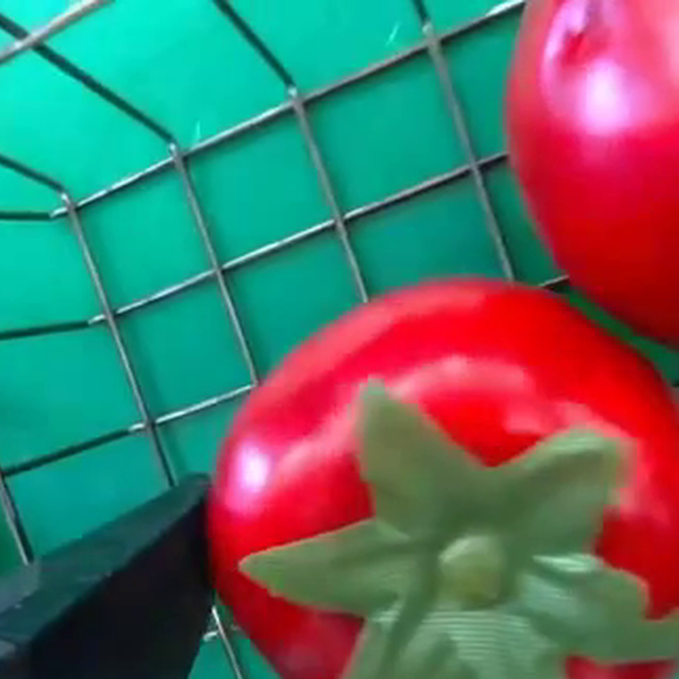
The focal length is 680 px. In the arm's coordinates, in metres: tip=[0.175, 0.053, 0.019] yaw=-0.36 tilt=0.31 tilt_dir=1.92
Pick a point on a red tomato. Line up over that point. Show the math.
Red tomato: at (471, 505)
Spot straight below the gripper: (453, 503)
Error right in the picture ≈ 0.005 m
Error up in the picture ≈ 0.008 m
Picture right, in the arm's axes = (cos(yaw), sin(yaw)) = (cos(-0.36), sin(-0.36)) = (0.936, -0.352)
Picture up, in the arm's axes = (-sin(yaw), cos(yaw)) = (0.352, 0.936)
Move = error right * picture right + error up * picture up = 0.005 * (0.936, -0.352) + 0.008 * (0.352, 0.936) = (0.007, 0.006) m
Goal = tip + move = (0.175, 0.053) + (0.007, 0.006) = (0.182, 0.059) m
Distance to move = sqrt(0.007^2 + 0.006^2) = 0.009 m
Lined up before the move (within 0.02 m)? 0.009 < 0.02, so yes
